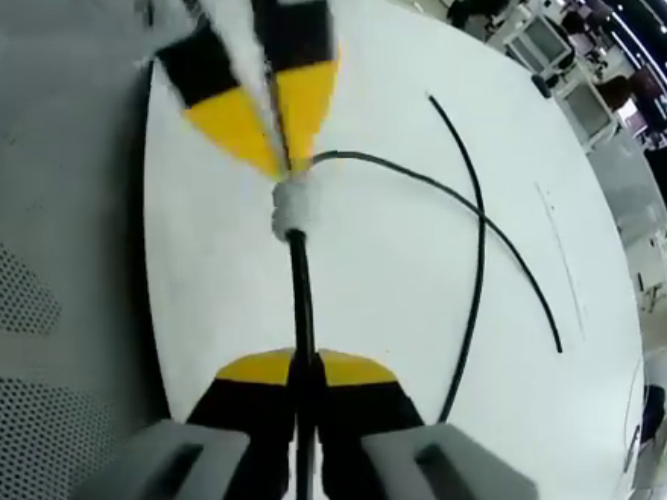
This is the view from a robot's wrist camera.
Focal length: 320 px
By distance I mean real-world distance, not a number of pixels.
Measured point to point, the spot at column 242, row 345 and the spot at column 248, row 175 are 12.6 cm apart.
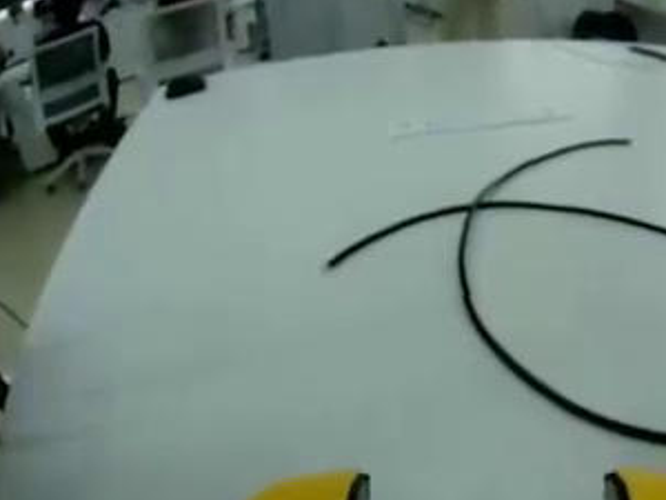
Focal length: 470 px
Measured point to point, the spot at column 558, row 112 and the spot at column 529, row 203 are 31.9 cm apart.
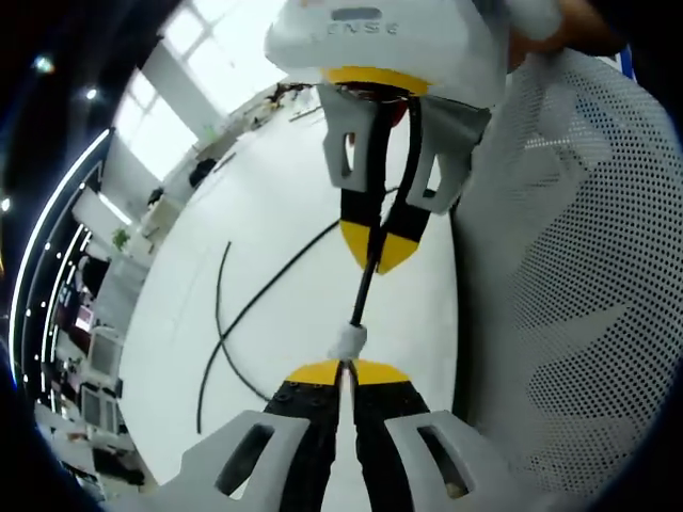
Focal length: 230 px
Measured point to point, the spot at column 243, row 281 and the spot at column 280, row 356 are 17.3 cm apart.
